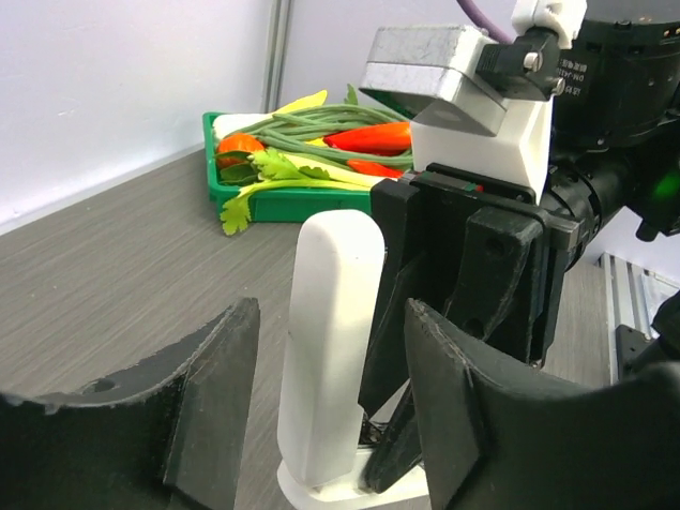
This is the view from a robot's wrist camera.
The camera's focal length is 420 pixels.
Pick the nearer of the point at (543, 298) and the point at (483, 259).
the point at (483, 259)
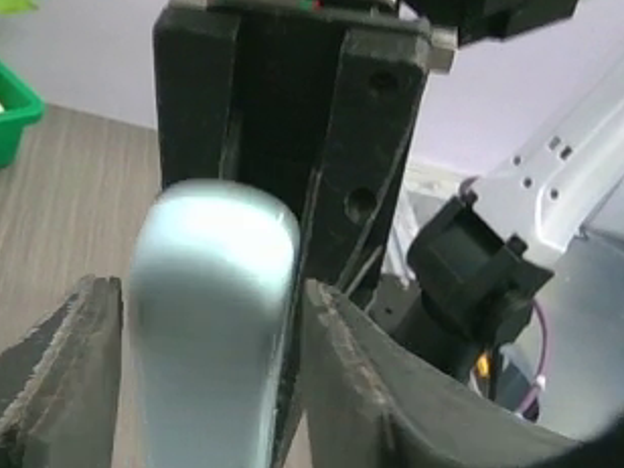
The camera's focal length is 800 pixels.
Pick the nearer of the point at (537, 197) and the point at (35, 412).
the point at (35, 412)
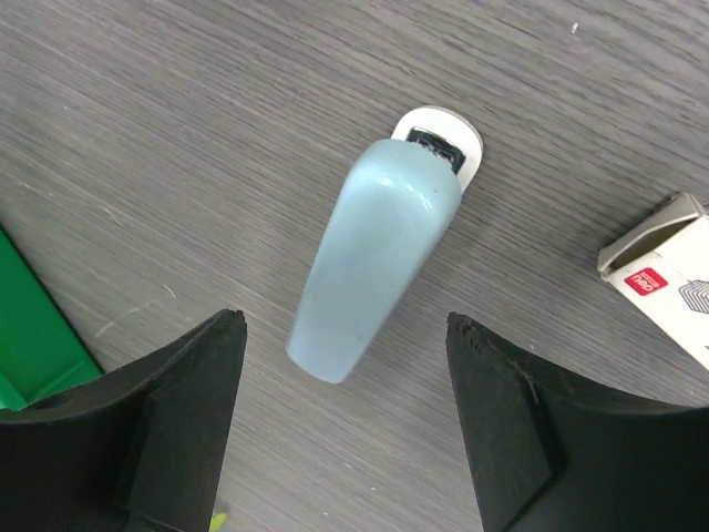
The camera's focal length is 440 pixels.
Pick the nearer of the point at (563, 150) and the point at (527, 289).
the point at (563, 150)
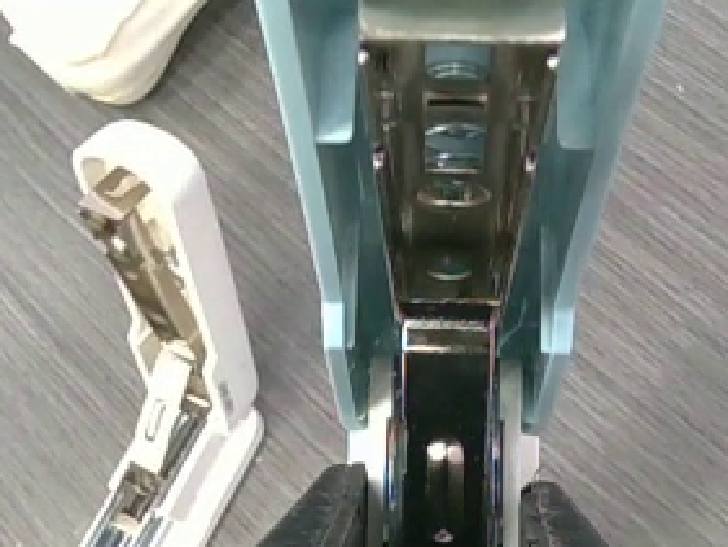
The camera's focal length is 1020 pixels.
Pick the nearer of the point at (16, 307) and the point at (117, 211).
the point at (117, 211)
